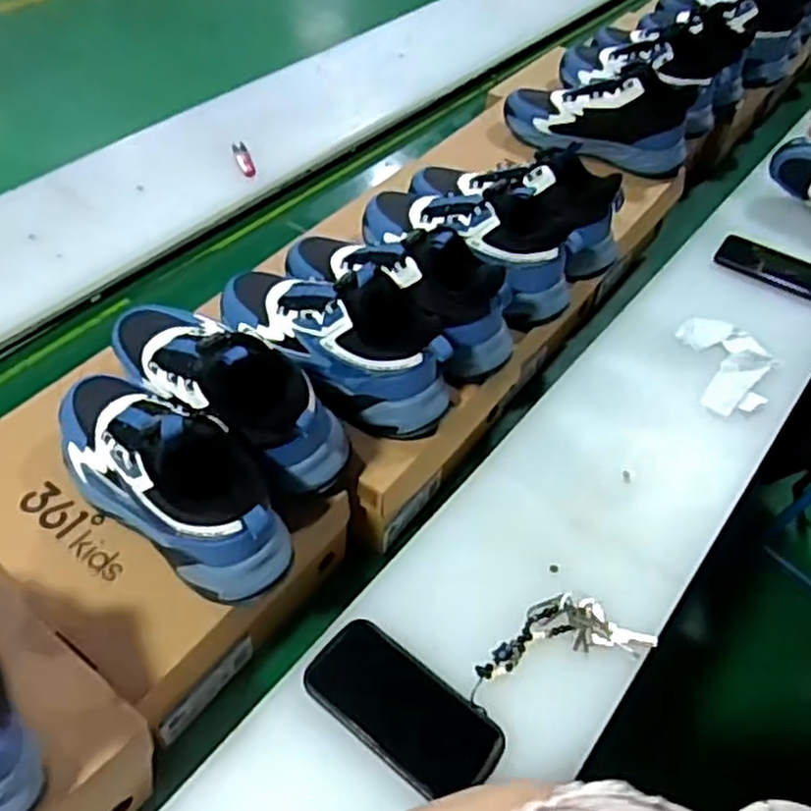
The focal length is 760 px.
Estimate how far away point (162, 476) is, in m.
0.576
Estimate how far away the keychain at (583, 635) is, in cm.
69.4
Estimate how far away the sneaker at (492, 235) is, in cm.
85.7
